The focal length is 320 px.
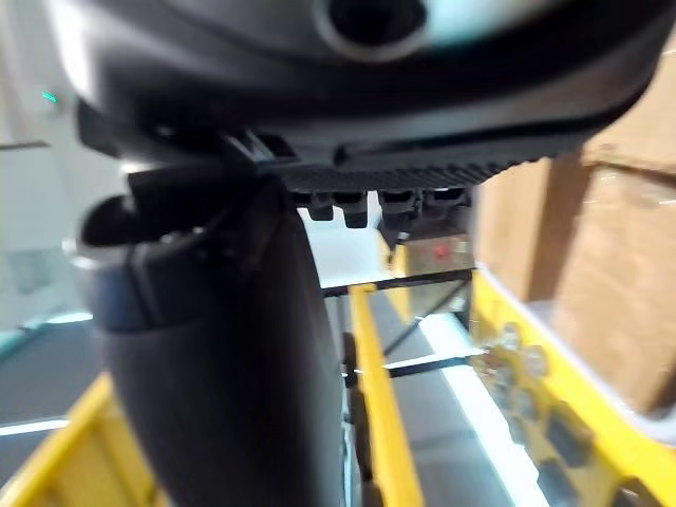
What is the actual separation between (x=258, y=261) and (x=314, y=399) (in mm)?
31

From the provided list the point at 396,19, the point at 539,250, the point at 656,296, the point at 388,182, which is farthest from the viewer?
the point at 539,250

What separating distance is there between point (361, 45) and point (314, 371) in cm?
5.7

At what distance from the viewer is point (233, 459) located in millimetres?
50

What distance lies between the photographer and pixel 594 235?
32.3 centimetres

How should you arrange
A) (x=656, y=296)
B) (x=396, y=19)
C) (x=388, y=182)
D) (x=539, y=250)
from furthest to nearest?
(x=539, y=250) → (x=656, y=296) → (x=388, y=182) → (x=396, y=19)

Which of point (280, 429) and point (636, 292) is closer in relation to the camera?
point (280, 429)

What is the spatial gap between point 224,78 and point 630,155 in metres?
0.36

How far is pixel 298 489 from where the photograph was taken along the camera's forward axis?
0.06 metres

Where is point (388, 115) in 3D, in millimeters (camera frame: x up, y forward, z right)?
(22, 49, 7)

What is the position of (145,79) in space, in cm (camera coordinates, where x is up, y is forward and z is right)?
(2.6, 4.6, -2.9)

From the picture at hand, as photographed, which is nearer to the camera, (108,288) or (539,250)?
(108,288)

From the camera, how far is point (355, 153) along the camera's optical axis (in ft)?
0.20

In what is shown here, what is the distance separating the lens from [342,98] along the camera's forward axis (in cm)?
4.6

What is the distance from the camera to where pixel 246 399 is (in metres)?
0.05

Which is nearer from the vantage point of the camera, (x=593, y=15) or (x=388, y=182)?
(x=593, y=15)

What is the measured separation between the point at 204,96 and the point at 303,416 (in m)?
0.06

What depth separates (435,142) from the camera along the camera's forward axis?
0.06 meters

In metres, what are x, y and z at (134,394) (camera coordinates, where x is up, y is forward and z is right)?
(-0.019, 0.045, -0.030)

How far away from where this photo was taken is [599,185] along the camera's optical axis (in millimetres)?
312

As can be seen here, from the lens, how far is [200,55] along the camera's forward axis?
4.2 centimetres

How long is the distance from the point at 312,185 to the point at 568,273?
38.6cm
